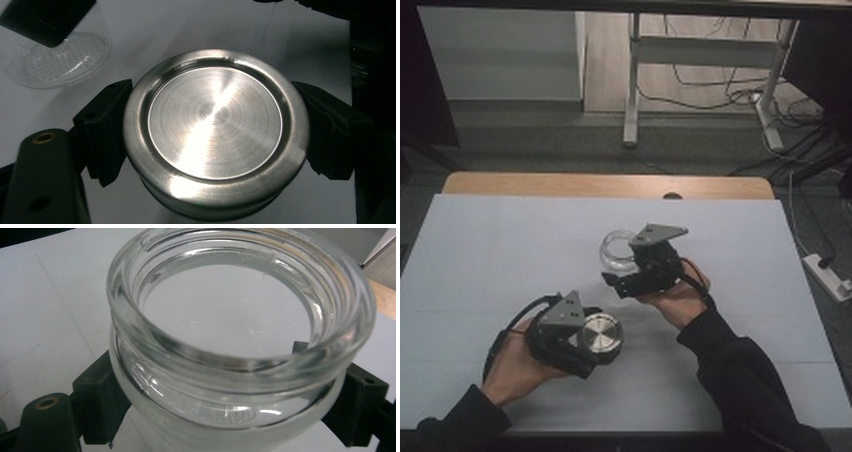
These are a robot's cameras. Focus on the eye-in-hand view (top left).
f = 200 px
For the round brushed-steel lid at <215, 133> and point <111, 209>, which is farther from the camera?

Point <111, 209>, by depth.

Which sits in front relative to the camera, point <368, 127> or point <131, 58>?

Should be point <368, 127>.

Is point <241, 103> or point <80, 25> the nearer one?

Point <241, 103> sits closer.

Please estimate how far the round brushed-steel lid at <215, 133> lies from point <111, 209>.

Straight line: 11.4 centimetres.

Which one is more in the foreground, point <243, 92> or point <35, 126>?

The closer one is point <243, 92>.

